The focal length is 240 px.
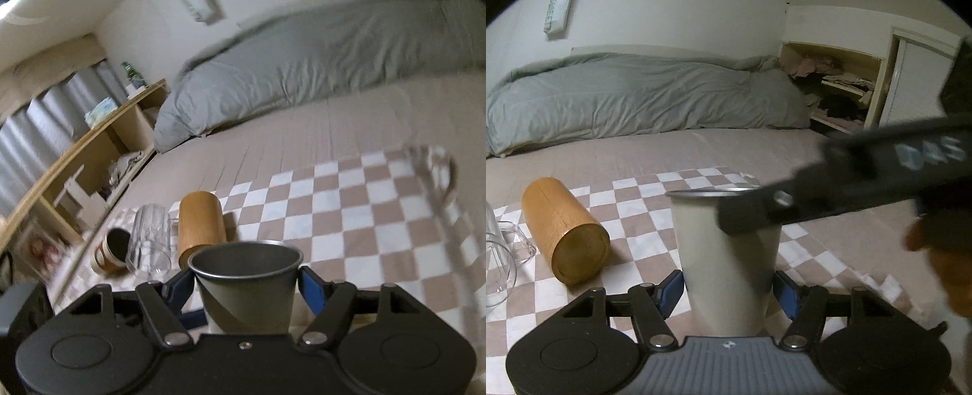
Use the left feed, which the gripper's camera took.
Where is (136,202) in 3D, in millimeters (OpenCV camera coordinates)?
(-384, 14, 790)

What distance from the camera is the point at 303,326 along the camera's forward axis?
0.640 ft

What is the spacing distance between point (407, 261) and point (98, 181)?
1219 mm

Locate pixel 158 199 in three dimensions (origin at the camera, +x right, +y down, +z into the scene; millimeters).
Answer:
(-271, 3, 726)

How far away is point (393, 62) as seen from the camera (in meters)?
0.631

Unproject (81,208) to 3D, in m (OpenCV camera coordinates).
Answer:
(-0.618, 0.030, 0.747)

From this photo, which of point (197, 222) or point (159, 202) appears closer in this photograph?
point (197, 222)

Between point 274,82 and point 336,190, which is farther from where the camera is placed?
point 274,82

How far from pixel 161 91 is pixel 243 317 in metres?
1.496

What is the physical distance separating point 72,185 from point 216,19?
1.067 metres

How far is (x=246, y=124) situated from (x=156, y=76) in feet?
2.684

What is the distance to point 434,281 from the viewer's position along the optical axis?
0.162m

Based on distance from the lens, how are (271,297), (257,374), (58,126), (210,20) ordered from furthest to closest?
1. (210,20)
2. (58,126)
3. (271,297)
4. (257,374)

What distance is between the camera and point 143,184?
2.963ft

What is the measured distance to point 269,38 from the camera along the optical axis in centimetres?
87.3

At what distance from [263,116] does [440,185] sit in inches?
28.27

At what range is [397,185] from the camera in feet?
0.872

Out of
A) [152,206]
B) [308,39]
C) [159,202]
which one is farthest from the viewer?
[308,39]

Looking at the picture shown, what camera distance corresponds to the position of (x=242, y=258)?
157mm

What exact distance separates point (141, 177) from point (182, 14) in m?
0.934

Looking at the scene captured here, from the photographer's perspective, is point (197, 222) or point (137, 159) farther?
point (137, 159)

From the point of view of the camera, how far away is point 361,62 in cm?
69.1

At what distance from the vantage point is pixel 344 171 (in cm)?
33.7
